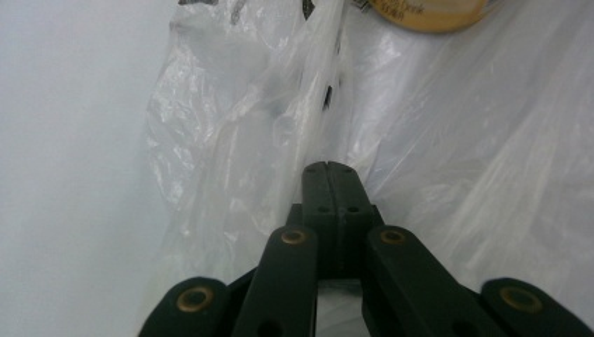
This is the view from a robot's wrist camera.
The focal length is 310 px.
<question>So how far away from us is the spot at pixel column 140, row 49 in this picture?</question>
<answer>About 5.9 inches from the camera.</answer>
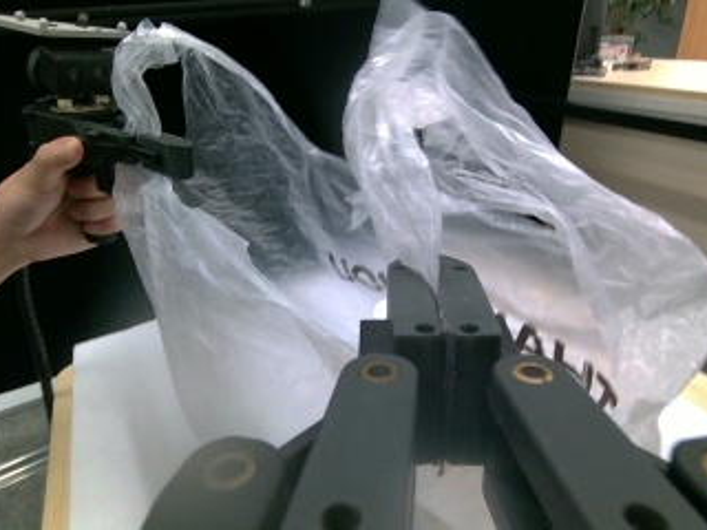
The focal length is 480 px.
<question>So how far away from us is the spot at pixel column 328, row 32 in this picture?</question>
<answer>About 54.2 inches from the camera.</answer>
